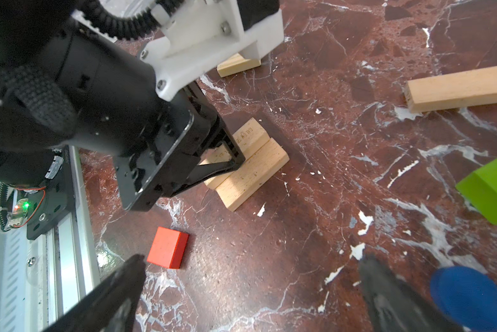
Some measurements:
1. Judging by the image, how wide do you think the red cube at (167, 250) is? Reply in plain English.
About 3.2 cm.
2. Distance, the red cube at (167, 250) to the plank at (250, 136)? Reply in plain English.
It comes to 12.8 cm.
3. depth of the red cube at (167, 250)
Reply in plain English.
20.5 cm.
